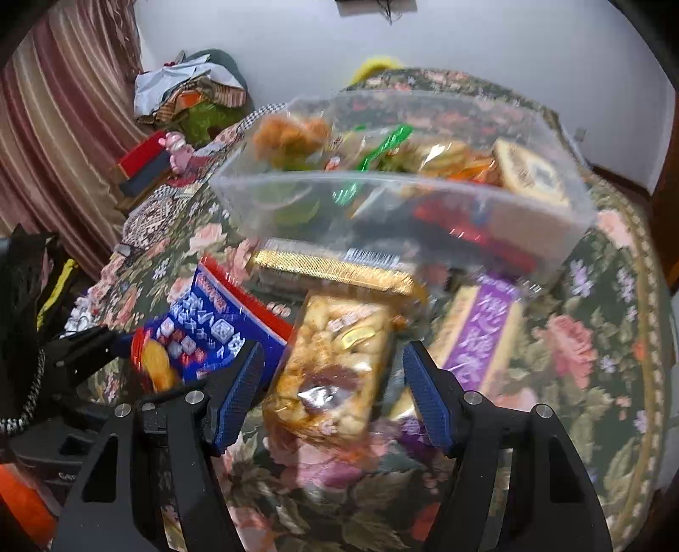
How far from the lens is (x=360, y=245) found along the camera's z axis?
0.182m

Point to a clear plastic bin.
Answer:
(488, 212)

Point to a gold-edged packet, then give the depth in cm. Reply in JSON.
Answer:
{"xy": [335, 268], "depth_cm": 15.1}

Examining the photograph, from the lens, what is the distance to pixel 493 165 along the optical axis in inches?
5.00

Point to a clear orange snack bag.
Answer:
[335, 370]

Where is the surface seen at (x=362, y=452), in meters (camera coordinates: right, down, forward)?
(0.015, 0.084, 0.110)

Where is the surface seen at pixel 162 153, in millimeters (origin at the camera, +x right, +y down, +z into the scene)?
(-741, -560, 870)

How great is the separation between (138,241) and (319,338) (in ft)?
2.623

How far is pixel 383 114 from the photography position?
0.222 meters

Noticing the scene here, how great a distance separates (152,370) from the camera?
0.115 meters

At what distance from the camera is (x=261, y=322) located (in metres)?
0.136

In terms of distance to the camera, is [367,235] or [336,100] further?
[336,100]

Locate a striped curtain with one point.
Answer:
(63, 128)

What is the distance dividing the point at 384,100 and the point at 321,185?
15.1cm

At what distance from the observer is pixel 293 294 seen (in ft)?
0.563

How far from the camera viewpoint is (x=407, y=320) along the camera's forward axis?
14.6 cm

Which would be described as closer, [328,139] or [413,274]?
[413,274]

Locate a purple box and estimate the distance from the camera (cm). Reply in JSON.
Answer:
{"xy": [484, 336], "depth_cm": 11.6}

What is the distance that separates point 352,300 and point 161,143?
116.8 centimetres

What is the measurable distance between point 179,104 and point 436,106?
1.535 m

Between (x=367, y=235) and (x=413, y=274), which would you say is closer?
(x=413, y=274)

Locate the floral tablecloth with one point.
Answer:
(594,340)

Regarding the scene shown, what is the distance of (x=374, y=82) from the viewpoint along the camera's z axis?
479 mm
